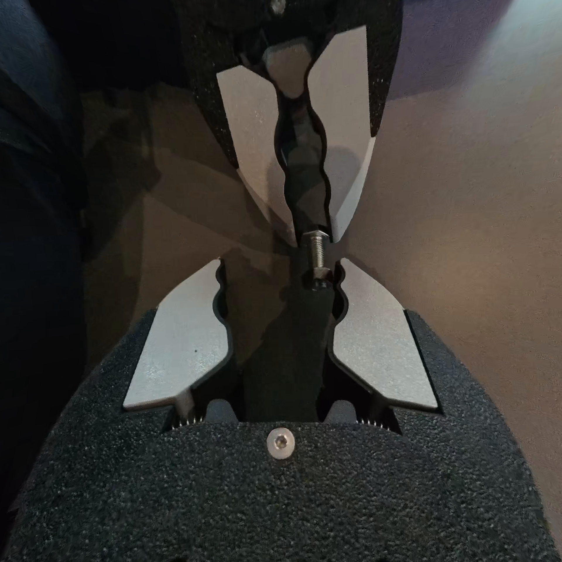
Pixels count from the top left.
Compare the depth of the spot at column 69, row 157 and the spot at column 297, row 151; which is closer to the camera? spot at column 69, row 157
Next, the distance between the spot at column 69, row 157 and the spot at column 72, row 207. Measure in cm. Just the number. 2.5
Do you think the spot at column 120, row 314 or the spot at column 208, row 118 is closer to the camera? spot at column 208, row 118
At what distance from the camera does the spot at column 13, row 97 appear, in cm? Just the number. 9.5
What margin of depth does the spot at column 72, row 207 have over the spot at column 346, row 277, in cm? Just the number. 2.3
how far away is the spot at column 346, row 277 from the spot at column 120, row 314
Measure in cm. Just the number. 13.4
